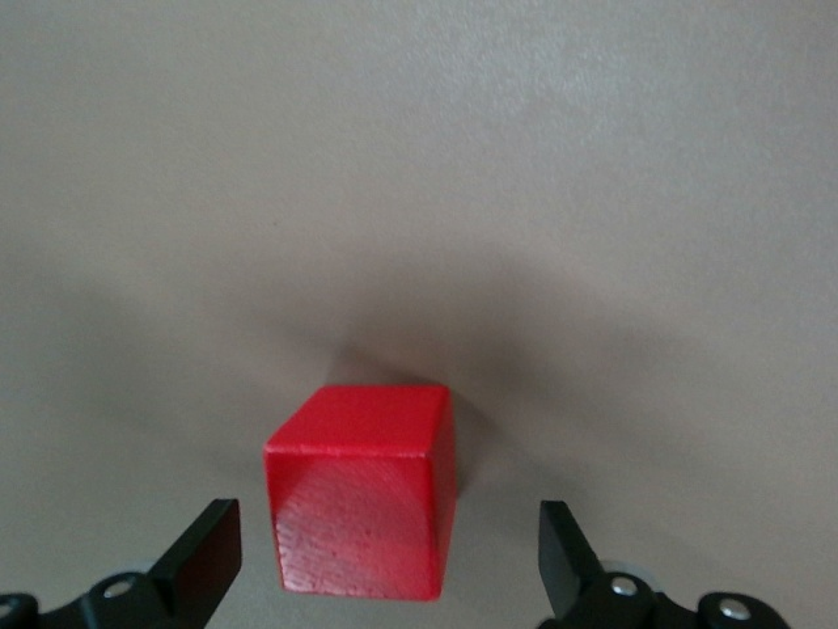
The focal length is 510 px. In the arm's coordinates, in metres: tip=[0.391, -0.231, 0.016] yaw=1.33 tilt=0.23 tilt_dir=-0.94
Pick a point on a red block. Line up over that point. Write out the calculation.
Red block: at (363, 503)
Going straight down, the gripper lands at: (391, 511)
Gap right in the picture ≈ -0.001 m
Gap up in the picture ≈ 0.020 m
Picture right, in the arm's axes = (cos(yaw), sin(yaw)) = (cos(1.33), sin(1.33)) = (0.238, 0.971)
Picture up, in the arm's axes = (-sin(yaw), cos(yaw)) = (-0.971, 0.238)
Move = gap right × picture right + gap up × picture up = -0.001 × (0.238, 0.971) + 0.020 × (-0.971, 0.238) = (-0.020, 0.004) m
New position = tip + move = (0.391, -0.231) + (-0.020, 0.004) = (0.371, -0.227) m
Length of the move = √((-0.020)² + 0.004²) = 0.02040 m
Lined up already (within 0.02 m)? 0.02040 ≥ 0.02, so no
